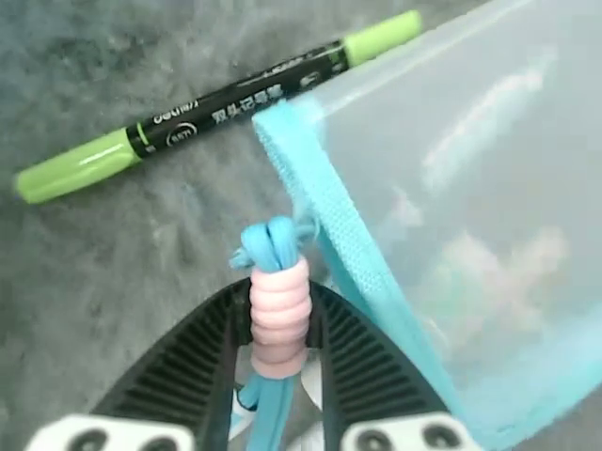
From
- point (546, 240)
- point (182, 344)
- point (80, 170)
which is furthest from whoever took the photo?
point (546, 240)

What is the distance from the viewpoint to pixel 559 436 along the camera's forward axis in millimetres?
181

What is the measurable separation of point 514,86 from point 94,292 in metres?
0.173

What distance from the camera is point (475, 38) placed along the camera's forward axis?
152 millimetres

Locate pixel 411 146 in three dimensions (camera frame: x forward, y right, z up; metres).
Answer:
(0.156, 0.038, 0.029)

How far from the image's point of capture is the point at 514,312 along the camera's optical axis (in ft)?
0.556

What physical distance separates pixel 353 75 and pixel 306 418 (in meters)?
0.134

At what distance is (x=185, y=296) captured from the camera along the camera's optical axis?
6.34 inches

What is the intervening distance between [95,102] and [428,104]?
0.117m

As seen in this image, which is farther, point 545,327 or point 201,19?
point 545,327

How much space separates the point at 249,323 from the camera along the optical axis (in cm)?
12.3

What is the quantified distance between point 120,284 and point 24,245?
3.6 cm

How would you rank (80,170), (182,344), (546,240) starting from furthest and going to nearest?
(546,240) → (80,170) → (182,344)

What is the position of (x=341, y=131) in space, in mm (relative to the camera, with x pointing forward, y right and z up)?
(153, 12, 34)

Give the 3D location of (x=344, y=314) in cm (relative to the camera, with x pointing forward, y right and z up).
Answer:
(11.9, 1.0, -2.5)

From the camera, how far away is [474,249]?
0.165 metres

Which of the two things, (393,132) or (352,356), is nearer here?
(352,356)

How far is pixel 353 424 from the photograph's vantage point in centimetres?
8.1

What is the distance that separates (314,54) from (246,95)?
27 millimetres

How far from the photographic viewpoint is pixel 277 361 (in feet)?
0.406

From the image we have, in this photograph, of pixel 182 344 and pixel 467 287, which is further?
pixel 467 287

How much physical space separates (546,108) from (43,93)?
7.08 inches

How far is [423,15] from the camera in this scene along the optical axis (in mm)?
151
